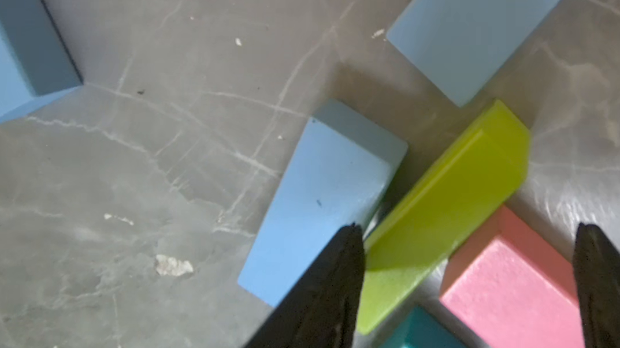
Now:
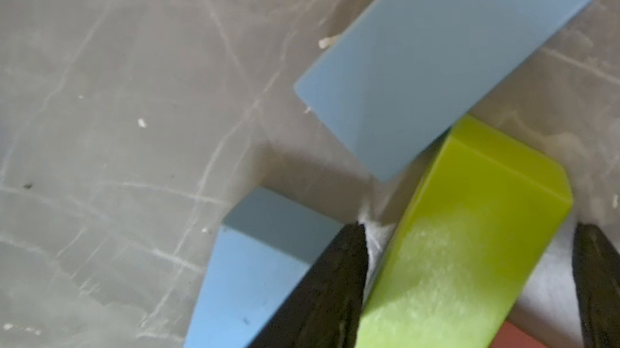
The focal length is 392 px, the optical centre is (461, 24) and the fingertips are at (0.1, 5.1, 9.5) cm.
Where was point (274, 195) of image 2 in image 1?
[343, 106]
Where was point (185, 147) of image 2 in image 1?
[271, 64]
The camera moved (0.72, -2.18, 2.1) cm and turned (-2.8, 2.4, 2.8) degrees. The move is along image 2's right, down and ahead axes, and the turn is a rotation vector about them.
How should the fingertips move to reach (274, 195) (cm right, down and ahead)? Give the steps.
Same point in image 1: (343, 106)
Lens distortion: small
Without the rotation = (343, 106) rotated by (2.8, -2.4, -2.8) degrees = (330, 93)
Parallax in y = 93 - 195 = -102 px
Pixels from centre = 93 - 24 = 69 px
Depth = (focal length * move down - pixels from centre * move ahead) / parallax = (392 * (-2.18) - 69 * 2.1) / (-102) = (-854.56 - 144.9) / (-102) = -999.46 / (-102) = 9.8 cm
Right of the camera ~ -4.7 cm
Down from the camera ~ 4.0 cm
From the fingertips = (right, down, depth) - fingertips = (-4.7, 4.0, 9.8) - (0.1, 5.1, 9.5) = (-4.8, -1.1, 0.3) cm
Is that point where the fingertips would close? maybe
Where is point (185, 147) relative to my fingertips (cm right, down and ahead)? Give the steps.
Same point in image 1: (271, 64)
Lens distortion: small
Without the rotation = (271, 64) rotated by (2.8, -2.4, -2.8) degrees = (253, 55)
Parallax in y = 55 - 147 = -92 px
Pixels from centre = 55 - 24 = 31 px
Depth = (focal length * move down - pixels from centre * move ahead) / parallax = (392 * (-2.18) - 31 * 2.1) / (-92) = (-854.56 - 65.1) / (-92) = -919.66 / (-92) = 10.0 cm
Right of the camera = (x - centre x) * depth / focal length = (185 - 461) * 10.0 / 392 = -7.0 cm
Down from the camera = (y - centre y) * depth / focal length = (147 - 24) * 10.0 / 392 = 3.1 cm
From the fingertips = (right, down, depth) - fingertips = (-7.0, 3.1, 10.0) - (0.1, 5.1, 9.5) = (-7.1, -2.0, 0.5) cm
Is that point where the fingertips would close? no
